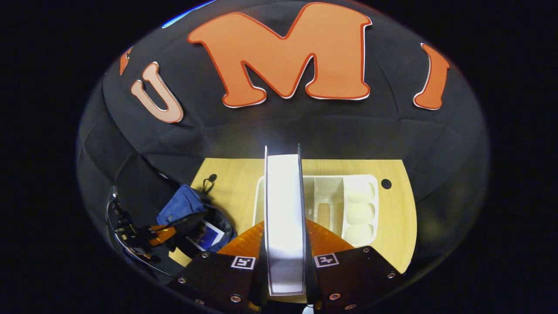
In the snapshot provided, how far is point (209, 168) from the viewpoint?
2.380ft

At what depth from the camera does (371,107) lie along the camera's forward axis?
0.846 ft

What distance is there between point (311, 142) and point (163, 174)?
969mm

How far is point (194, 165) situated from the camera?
0.786 meters

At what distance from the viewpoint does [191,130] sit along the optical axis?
46.8 centimetres

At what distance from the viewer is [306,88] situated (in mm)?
251

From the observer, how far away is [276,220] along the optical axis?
4.66 inches

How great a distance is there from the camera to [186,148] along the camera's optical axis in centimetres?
61.7

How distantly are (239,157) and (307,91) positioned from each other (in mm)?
522

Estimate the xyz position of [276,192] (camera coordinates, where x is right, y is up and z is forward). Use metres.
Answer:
(-0.004, -0.035, 0.132)

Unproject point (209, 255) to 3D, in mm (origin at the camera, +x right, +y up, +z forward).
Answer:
(-47, -72, 62)

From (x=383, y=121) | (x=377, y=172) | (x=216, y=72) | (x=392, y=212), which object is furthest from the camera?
(x=377, y=172)

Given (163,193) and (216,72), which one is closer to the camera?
(216,72)

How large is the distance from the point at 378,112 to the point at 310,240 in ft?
1.136

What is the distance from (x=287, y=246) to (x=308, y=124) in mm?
339

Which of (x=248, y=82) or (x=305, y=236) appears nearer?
(x=305, y=236)

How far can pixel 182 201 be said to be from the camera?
0.489 m
